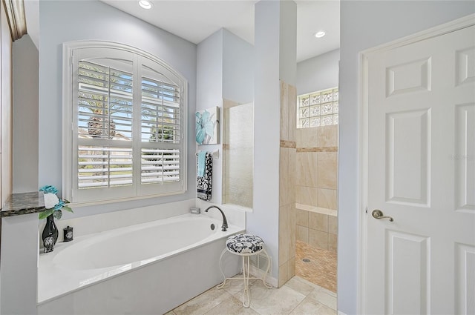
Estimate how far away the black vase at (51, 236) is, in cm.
192.7
